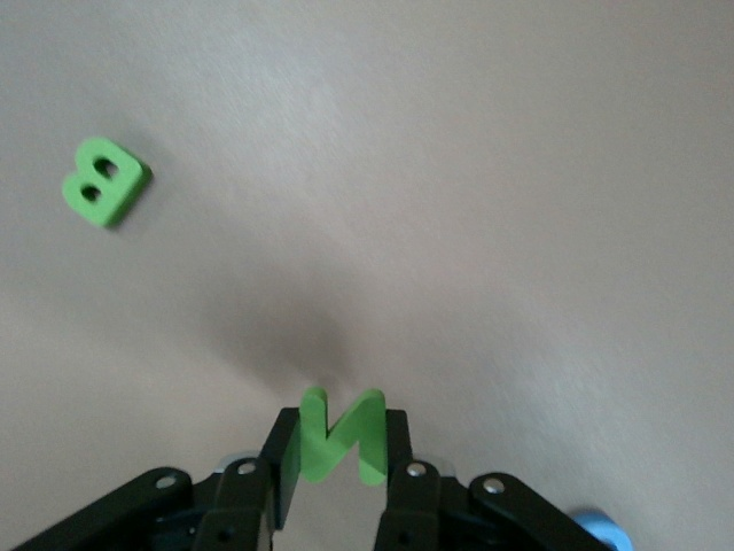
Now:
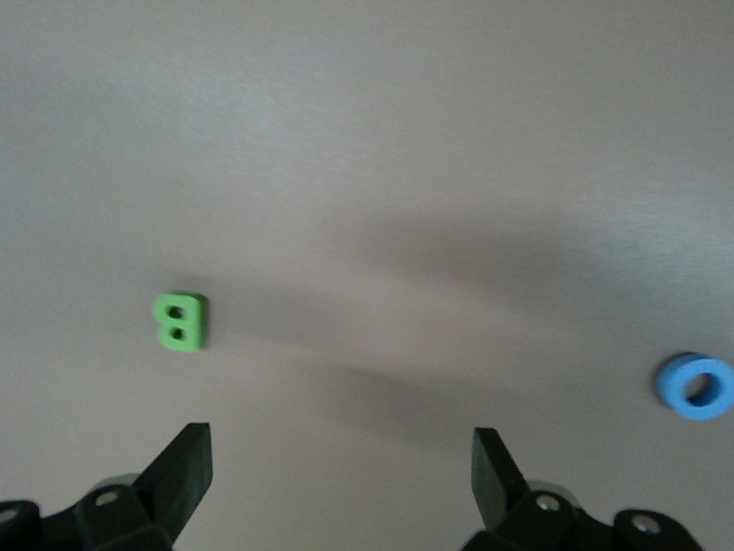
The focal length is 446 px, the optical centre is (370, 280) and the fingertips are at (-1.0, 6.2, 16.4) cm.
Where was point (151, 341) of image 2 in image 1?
[50, 182]
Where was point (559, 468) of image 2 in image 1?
out of view
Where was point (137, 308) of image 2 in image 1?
[57, 135]
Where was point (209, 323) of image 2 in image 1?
[137, 204]
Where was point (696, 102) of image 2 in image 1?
out of view
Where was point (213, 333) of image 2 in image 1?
[134, 218]
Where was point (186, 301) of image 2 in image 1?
[128, 164]
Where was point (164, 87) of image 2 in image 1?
out of view
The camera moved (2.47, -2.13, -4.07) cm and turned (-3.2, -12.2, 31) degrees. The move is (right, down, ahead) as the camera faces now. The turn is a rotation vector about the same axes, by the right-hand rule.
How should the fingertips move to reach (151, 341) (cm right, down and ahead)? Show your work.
In image 1: (50, 182)
Lens distortion: small
Corrected for the turn = (50, 182) rotated by (3.2, 12.2, -31) degrees = (162, 306)
Disparity in y = 306 − 341 = -35 px
Pixels from centre = 306 − 280 = 26 px
Depth = (focal length × move down − pixels from centre × move ahead) ÷ disparity = (446 × (-2.13) − 26 × (-4.07)) ÷ (-35) = (-949.98 − (-105.82)) ÷ (-35) = -844.16 ÷ (-35) = 24.1 cm
Right of the camera = (x − centre x) × depth ÷ focal length = (151 − 370) × 24.1 ÷ 446 = -11.8 cm
Down from the camera = (y − centre y) × depth ÷ focal length = (341 − 280) × 24.1 ÷ 446 = 3.3 cm
From the fingertips = (right, down, depth) − fingertips = (-11.8, 3.3, 24.1) − (-1.0, 6.2, 16.4) = (-10.8, -2.9, 7.7) cm
Is that point where the fingertips would close? no
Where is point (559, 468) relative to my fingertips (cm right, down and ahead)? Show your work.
In image 1: out of view, so can't triangulate
Estimated depth ≈ 24.3 cm
Right of the camera ≈ 10.4 cm
Down from the camera ≈ 10.4 cm
From the fingertips = (right, down, depth) − fingertips = (10.4, 10.4, 24.3) − (-1.0, 6.2, 16.4) = (11.4, 4.2, 7.9) cm
Is that point where the fingertips would close? no
